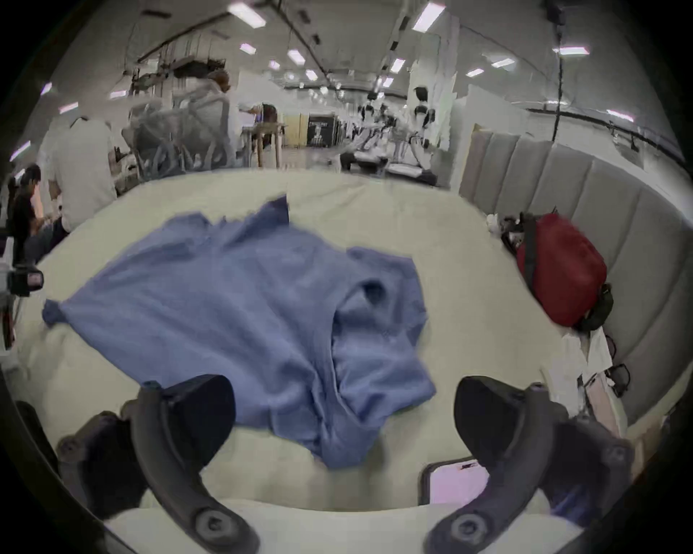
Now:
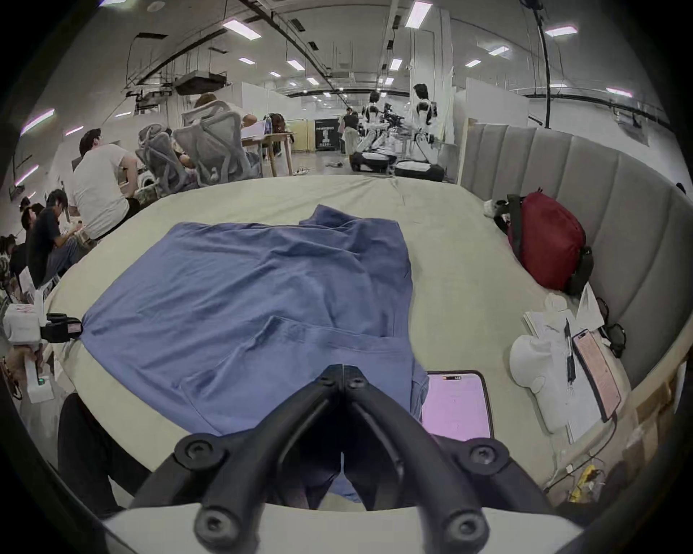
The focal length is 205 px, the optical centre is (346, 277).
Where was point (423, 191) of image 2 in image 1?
[420, 200]
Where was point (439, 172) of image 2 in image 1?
[431, 178]
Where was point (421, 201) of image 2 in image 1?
[421, 210]
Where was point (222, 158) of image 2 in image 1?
[207, 145]
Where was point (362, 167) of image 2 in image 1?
[351, 166]
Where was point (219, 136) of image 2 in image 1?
[206, 121]
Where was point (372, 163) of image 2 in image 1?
[362, 164]
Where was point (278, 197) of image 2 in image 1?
[258, 193]
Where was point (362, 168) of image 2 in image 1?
[352, 167]
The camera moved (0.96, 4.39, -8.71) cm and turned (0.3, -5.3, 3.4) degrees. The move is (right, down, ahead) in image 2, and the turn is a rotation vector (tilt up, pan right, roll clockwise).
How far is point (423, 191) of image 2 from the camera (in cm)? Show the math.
Same point in image 1: (420, 200)
Lens distortion: too large to triangulate
Depth by eye ~ 74.3 cm
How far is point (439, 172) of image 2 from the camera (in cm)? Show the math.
Same point in image 1: (431, 178)
Lens distortion: too large to triangulate
Depth by eye ~ 240.4 cm
